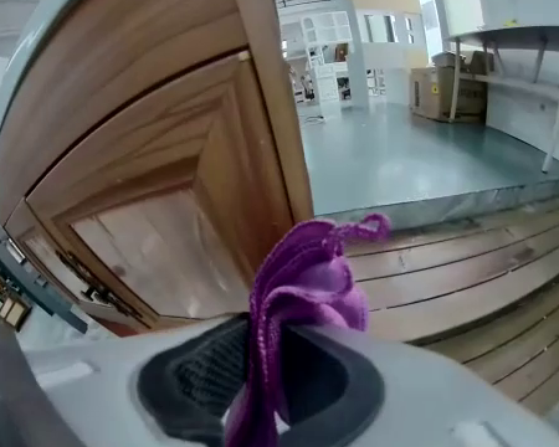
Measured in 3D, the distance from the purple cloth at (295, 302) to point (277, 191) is 0.06 metres.
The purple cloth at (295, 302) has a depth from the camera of 0.09 metres.
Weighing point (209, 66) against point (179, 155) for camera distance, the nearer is point (209, 66).
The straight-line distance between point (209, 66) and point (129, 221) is 0.13 metres.
